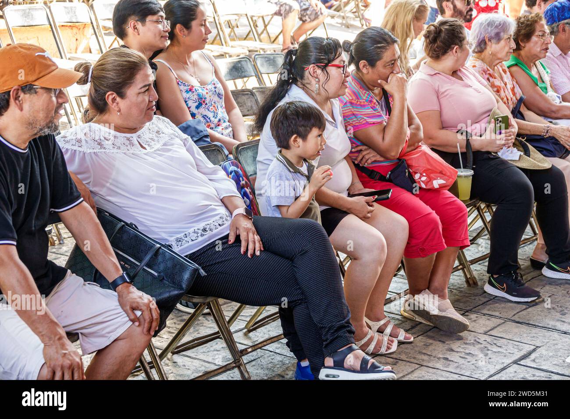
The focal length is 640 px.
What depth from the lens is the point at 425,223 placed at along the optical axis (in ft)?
10.2

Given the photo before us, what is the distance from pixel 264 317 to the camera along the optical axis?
10.5 feet

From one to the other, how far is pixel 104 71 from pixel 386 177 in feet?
5.10

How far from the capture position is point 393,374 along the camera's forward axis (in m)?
2.35

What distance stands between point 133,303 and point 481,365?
1.59 m

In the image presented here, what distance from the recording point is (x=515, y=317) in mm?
3342

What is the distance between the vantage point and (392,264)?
118 inches

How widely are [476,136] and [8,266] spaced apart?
2.74 m

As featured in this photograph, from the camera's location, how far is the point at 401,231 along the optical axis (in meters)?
3.01

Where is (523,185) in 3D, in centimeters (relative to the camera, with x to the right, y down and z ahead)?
(135, -13, 359)

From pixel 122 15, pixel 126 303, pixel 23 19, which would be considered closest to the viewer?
pixel 126 303

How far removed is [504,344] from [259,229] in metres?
1.34

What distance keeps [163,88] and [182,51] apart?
0.33m

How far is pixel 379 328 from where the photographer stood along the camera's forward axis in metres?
3.05

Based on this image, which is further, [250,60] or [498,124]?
[250,60]

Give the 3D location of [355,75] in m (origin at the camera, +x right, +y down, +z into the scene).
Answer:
(0.37, -0.70, 3.34)

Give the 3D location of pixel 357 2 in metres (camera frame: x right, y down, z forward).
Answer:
(1.34, -3.85, 11.85)

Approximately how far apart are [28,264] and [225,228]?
787 mm

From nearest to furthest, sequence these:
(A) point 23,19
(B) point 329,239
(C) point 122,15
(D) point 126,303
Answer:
1. (D) point 126,303
2. (B) point 329,239
3. (C) point 122,15
4. (A) point 23,19

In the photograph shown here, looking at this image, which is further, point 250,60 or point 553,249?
point 250,60

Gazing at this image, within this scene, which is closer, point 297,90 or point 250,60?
point 297,90

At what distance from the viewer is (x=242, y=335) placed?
3211 mm

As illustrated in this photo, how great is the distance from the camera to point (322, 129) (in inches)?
110
